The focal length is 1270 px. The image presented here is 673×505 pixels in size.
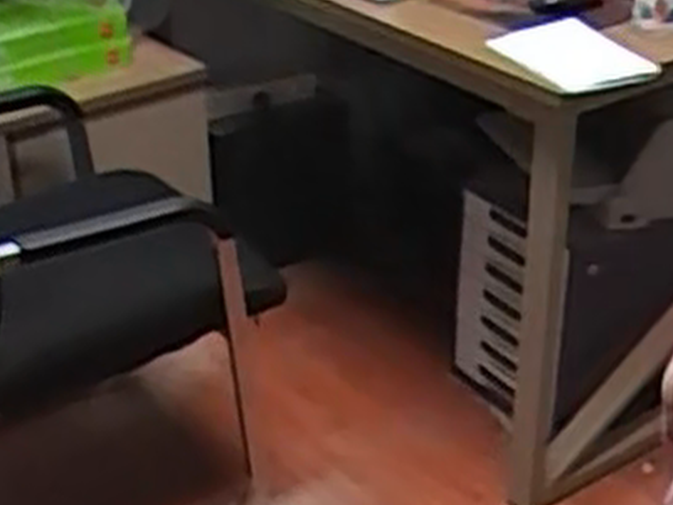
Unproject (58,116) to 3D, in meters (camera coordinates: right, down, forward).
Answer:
(-0.423, -0.206, 1.918)

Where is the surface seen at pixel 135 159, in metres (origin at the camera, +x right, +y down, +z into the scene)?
(-0.310, -0.144, 1.948)

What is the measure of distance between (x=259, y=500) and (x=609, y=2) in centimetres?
88.1

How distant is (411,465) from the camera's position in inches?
80.13

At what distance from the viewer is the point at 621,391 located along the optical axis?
199.4 centimetres

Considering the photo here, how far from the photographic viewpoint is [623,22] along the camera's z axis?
1739mm

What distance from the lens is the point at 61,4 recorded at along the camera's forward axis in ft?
6.259

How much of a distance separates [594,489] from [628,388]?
0.165 m

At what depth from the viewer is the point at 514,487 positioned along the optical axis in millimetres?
1986

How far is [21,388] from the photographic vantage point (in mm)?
1541

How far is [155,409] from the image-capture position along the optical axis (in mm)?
2166

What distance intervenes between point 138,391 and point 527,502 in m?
0.687

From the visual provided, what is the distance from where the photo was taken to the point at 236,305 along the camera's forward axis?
5.713 ft

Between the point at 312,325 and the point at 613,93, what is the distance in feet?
2.626

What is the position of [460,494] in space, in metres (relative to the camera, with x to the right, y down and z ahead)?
(0.193, 0.378, 1.985)

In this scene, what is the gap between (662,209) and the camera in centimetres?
188.5

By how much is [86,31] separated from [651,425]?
105.7 cm
